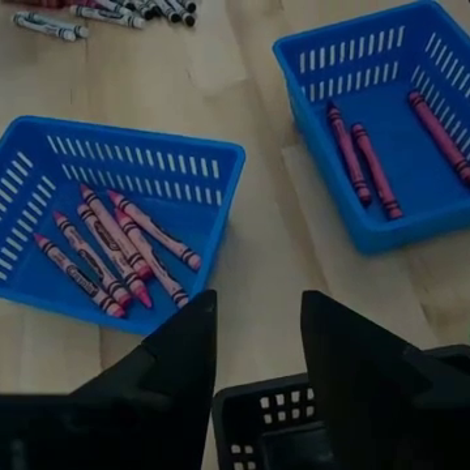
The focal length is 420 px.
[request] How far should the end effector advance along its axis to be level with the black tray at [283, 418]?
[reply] 6.3 centimeters
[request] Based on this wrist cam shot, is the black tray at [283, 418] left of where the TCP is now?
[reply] no
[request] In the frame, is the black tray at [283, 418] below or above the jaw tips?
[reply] below
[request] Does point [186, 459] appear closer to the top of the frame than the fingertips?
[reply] no
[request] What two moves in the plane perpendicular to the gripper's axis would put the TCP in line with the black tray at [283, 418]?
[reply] 1.7 centimeters right, 9.3 centimeters down
